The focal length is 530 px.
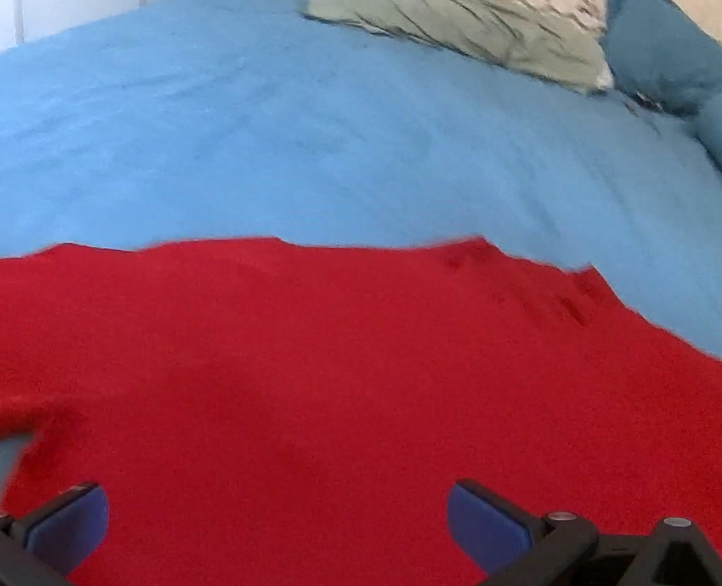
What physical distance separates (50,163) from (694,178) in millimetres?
844

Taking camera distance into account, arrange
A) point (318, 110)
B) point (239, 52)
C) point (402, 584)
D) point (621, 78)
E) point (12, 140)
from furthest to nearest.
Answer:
point (621, 78)
point (239, 52)
point (318, 110)
point (12, 140)
point (402, 584)

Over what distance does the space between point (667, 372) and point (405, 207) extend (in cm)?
21.7

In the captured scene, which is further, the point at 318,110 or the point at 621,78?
the point at 621,78

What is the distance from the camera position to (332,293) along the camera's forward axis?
28.2 cm

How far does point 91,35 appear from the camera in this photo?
631 mm

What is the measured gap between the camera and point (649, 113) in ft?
3.26

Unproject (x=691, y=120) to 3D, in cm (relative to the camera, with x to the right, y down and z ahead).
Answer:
(75.6, -40.9, 97.6)

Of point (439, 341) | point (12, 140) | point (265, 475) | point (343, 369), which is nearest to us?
point (265, 475)

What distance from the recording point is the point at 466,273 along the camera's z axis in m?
0.33

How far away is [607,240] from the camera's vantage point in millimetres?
429

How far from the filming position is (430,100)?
64.6 cm

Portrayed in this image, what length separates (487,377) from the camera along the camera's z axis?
253 millimetres

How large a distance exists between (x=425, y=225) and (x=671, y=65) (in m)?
1.13

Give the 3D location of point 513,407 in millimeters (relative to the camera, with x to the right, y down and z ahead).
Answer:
(74, 52, 240)

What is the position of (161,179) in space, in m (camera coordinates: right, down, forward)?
(-0.139, -0.085, 0.353)

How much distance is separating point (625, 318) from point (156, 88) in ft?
1.59

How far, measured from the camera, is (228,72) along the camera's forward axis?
578mm

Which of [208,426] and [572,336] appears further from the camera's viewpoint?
[572,336]

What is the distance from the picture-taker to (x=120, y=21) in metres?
0.71

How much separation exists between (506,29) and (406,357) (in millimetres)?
948

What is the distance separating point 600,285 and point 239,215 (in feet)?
0.82

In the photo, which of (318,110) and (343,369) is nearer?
(343,369)
